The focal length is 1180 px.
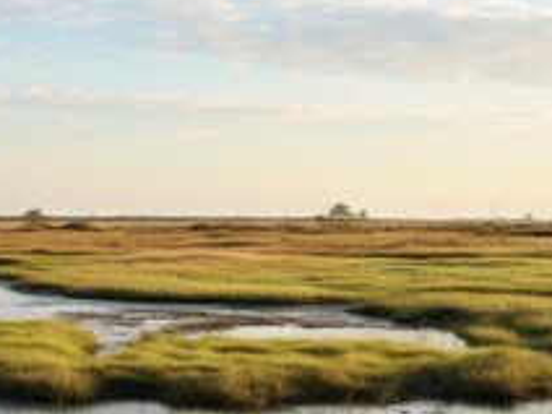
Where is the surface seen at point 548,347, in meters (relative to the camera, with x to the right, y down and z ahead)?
(7.78, 4.13, 36.09)

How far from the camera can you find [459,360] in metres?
30.6

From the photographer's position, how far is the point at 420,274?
2705 inches

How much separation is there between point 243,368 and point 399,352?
618cm

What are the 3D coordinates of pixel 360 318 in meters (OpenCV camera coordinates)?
(3.22, 4.39, 47.17)

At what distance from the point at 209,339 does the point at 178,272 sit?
114 ft

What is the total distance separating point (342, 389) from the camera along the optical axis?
91.5 ft

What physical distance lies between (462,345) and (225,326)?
8.42 meters

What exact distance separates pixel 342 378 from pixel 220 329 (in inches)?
521

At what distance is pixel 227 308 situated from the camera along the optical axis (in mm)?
51031

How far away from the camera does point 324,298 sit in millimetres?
54261

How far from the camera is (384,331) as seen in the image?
138 ft

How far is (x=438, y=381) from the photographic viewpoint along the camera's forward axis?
94.8 feet

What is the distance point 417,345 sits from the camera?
36.1 meters

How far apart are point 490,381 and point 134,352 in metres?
9.11

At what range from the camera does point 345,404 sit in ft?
87.6

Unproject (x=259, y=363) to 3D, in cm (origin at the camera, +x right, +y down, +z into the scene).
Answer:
(-43, 396, 3019)

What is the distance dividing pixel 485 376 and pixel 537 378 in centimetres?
139
